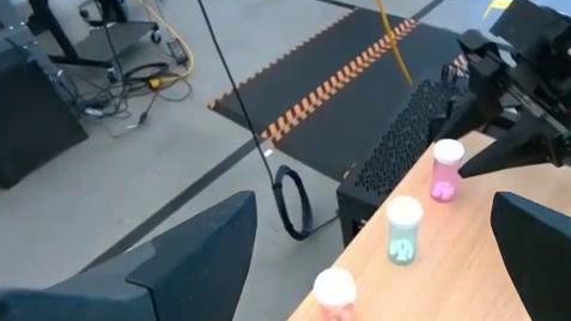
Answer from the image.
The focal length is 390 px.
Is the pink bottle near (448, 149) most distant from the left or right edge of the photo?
left
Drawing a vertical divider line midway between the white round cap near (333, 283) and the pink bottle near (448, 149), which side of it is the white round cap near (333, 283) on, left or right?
left
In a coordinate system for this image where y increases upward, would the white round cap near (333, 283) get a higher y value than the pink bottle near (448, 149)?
no
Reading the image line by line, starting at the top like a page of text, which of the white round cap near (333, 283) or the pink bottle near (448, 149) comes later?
the white round cap
